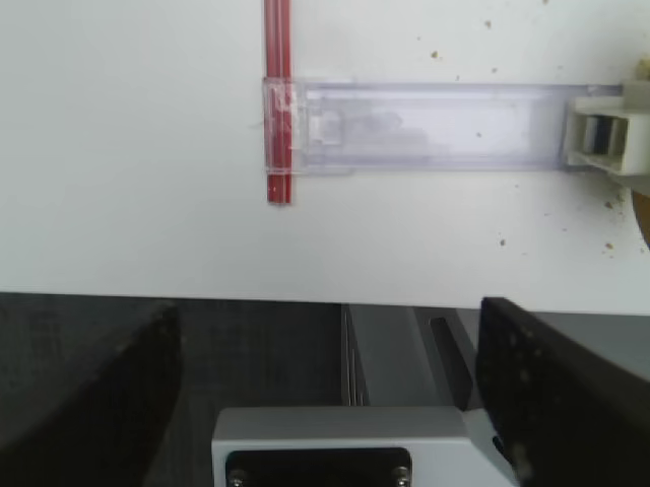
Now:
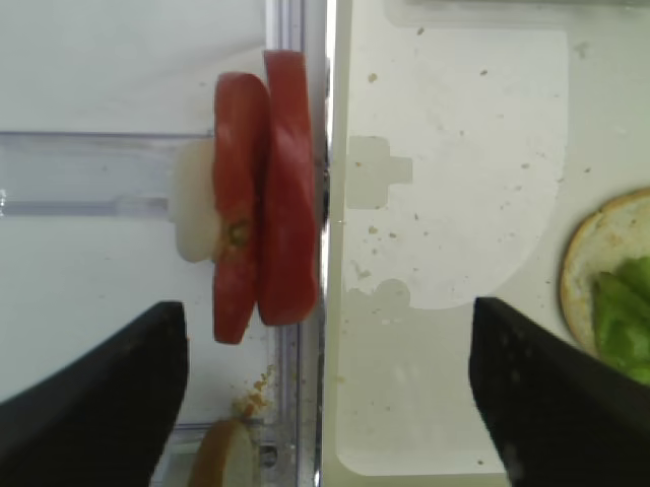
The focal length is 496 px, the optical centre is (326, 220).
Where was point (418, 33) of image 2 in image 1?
out of view
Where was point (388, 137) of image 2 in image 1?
out of view
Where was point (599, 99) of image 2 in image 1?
out of view
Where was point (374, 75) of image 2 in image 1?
out of view
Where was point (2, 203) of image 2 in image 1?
out of view
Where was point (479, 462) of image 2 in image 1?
out of view
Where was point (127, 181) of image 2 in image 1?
out of view
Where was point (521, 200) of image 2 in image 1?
out of view
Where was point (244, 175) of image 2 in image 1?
out of view
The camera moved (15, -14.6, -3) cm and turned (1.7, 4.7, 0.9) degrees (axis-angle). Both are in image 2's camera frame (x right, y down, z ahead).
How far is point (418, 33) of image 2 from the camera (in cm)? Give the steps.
Match in image 1: out of view, so can't triangulate
Depth ≈ 19.5 cm
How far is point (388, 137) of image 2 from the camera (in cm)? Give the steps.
Match in image 1: out of view, so can't triangulate
Depth ≈ 20.5 cm
